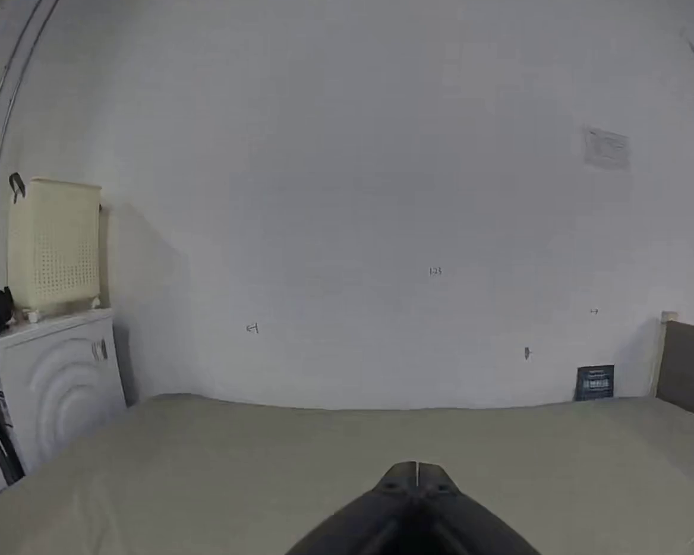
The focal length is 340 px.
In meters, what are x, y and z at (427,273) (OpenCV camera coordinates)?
(0.261, -0.015, 1.082)

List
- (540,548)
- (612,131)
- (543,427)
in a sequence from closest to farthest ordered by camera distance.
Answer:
(540,548)
(543,427)
(612,131)

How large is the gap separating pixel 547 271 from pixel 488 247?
23.3 cm

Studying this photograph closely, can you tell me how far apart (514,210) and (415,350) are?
0.588m

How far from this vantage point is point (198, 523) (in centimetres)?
49.2

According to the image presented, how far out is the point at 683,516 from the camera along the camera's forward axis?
0.946ft

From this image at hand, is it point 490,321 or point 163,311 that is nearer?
point 490,321

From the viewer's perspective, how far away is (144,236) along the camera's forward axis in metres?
1.245

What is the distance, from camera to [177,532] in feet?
1.508

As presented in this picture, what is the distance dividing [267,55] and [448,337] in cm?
126.3

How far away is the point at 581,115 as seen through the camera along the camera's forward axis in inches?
38.70

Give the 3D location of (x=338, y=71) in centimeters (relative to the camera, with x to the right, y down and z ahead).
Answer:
(-6.6, -75.2, 110.5)

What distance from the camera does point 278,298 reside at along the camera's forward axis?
115.6 cm

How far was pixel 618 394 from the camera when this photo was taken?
3.177 ft

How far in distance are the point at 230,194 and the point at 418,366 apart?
901mm

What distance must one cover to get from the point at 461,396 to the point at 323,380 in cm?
48.9

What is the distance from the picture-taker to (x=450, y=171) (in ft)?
3.490

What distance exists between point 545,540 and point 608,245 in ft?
3.455

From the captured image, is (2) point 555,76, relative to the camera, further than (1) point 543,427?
Yes

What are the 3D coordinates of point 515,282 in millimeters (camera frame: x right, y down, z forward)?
(563, 6, 1038)

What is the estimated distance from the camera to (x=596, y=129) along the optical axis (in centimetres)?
97.6

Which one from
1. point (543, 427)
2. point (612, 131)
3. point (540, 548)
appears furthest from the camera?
point (612, 131)
